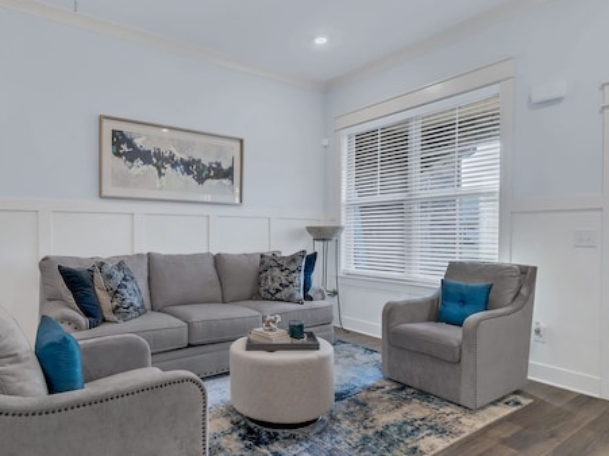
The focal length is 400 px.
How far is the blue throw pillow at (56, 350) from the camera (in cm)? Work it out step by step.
Opposite edges: (44, 315), (64, 392)
Real size ≈ 28.6 cm
Apparent size = √((64 − 44)² + (392 − 315)²) = 80 px
Depth = focal length × real size / apparent size = 400 × 28.6 / 80 = 143.0 cm
